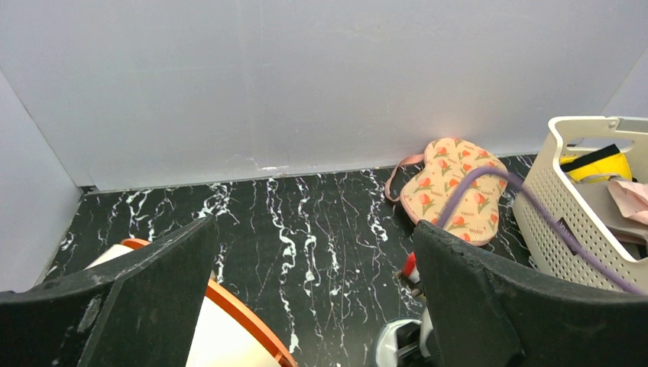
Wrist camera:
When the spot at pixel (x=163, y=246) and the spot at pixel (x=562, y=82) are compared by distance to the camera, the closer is the spot at pixel (x=163, y=246).
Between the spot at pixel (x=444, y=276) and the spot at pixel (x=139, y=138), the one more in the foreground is the spot at pixel (x=444, y=276).
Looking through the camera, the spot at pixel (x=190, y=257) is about 0.119m away.
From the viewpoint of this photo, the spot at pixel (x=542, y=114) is 0.767m away.
